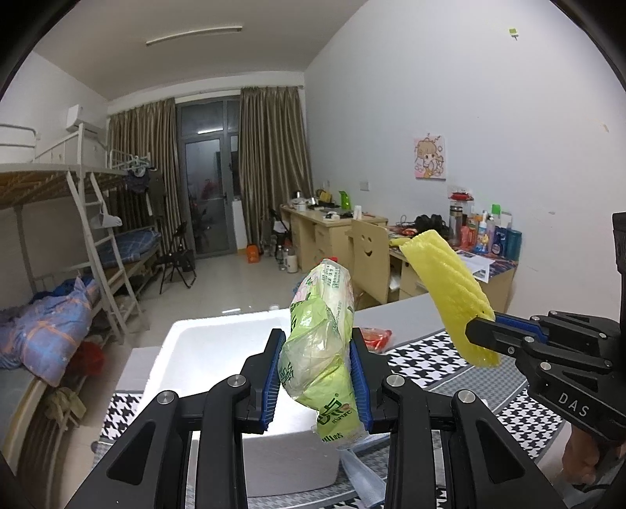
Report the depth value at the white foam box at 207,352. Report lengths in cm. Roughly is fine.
Roughly 27 cm
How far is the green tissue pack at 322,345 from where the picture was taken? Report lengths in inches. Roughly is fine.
Roughly 4 in
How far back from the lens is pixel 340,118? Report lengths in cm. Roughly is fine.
Roughly 233 cm
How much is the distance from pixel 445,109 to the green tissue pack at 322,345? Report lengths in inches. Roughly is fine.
Roughly 65 in
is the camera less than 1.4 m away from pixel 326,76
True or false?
False
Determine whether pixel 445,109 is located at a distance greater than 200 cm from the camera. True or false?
False
